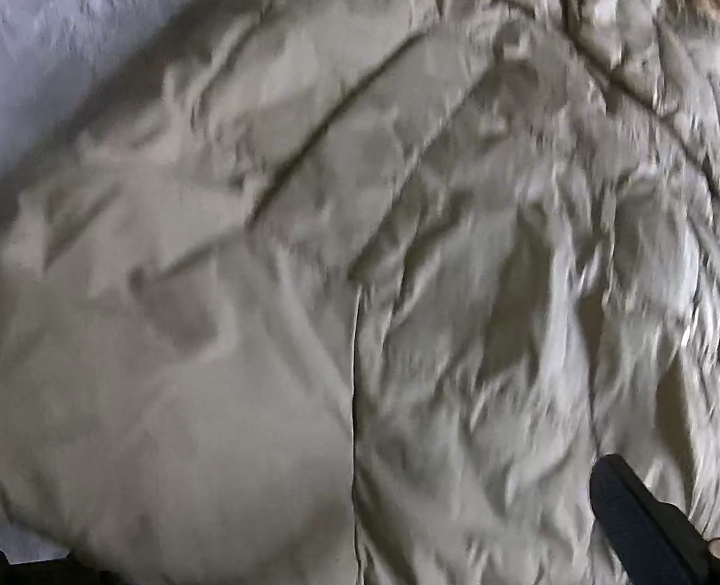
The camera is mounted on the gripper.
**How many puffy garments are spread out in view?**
There is one puffy garment in view.

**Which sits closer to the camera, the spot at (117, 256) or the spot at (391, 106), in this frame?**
The spot at (117, 256)

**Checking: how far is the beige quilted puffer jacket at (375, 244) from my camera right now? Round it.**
14 cm

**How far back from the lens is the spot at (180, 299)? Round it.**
10 cm

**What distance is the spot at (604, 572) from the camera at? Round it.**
12 cm

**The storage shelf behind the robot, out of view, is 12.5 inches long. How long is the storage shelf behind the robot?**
The storage shelf is 12.5 inches long.

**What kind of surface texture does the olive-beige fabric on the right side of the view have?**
wrinkled, with stitched seams

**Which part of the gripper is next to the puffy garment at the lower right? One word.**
Finger

